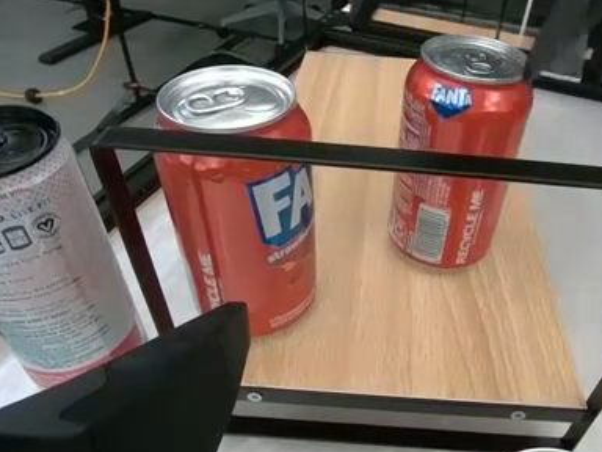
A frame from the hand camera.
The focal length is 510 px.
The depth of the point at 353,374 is 10 inches.
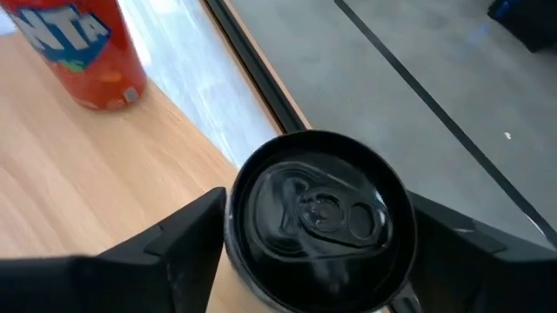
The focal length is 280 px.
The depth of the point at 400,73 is 67 inches.
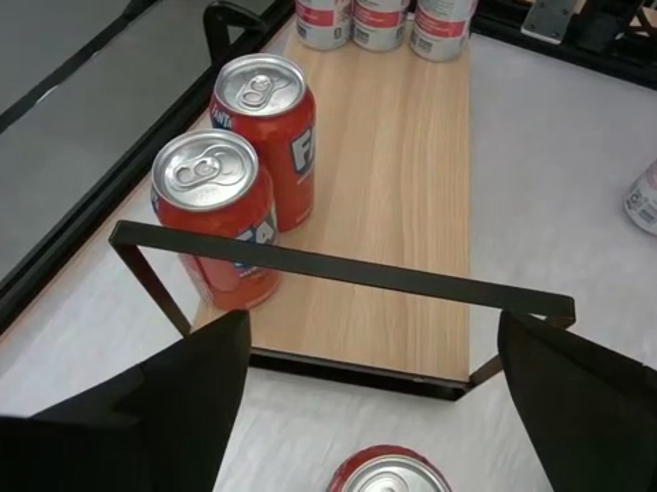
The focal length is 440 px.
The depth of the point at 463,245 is 14 inches.
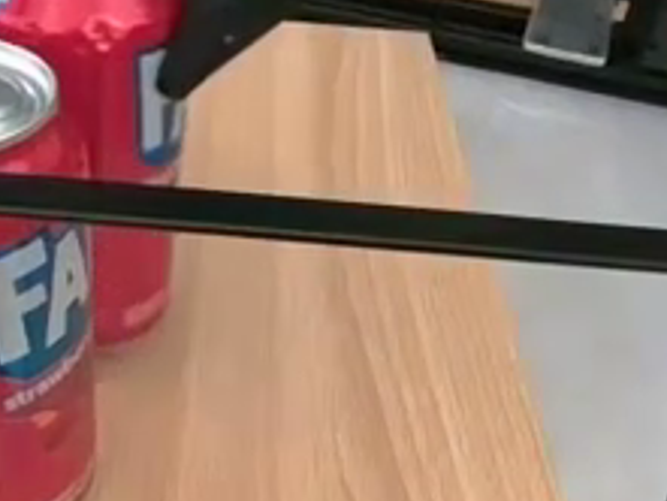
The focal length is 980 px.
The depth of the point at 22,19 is 9 inches.
